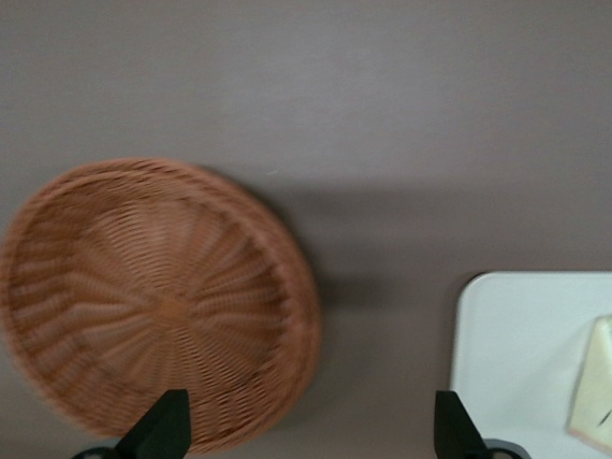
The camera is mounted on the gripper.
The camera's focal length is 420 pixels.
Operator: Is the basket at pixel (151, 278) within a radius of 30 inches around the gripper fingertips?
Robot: yes
